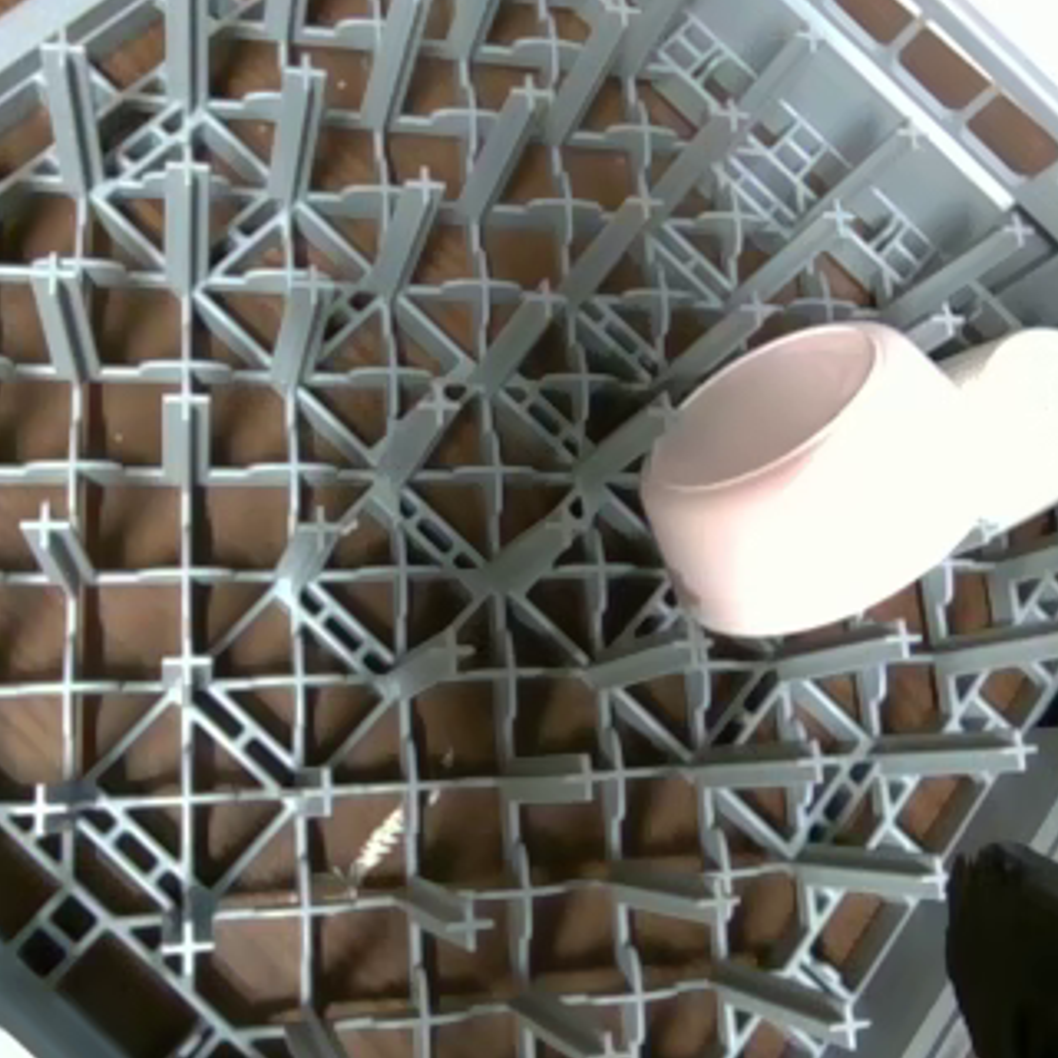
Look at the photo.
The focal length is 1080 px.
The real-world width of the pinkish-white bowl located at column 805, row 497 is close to 4 inches.
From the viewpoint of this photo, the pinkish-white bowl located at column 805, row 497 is 13 inches away.
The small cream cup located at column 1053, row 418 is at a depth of 14 inches.
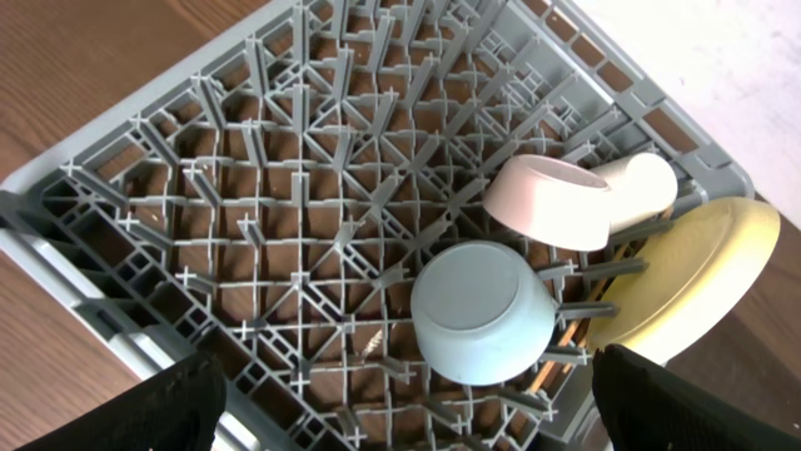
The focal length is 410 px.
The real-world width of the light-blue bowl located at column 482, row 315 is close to 4 inches.
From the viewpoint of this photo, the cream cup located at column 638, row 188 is 15 inches away.
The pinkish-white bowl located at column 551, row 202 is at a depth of 13 inches.
